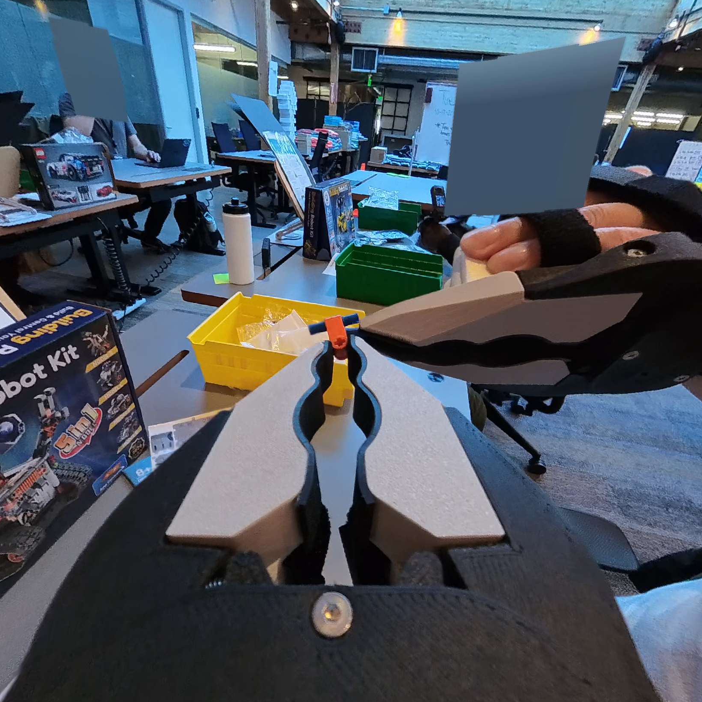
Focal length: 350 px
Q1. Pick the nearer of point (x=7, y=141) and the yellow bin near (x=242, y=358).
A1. yellow bin near (x=242, y=358)

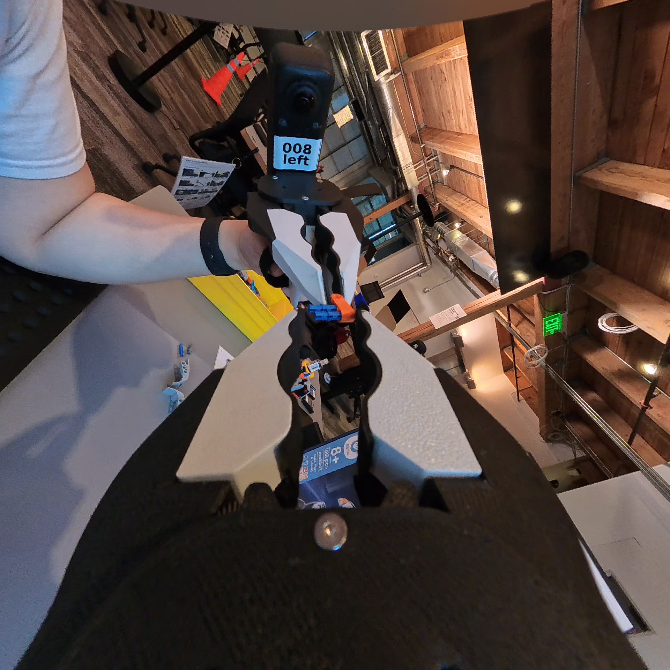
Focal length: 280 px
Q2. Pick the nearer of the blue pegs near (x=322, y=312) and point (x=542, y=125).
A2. blue pegs near (x=322, y=312)

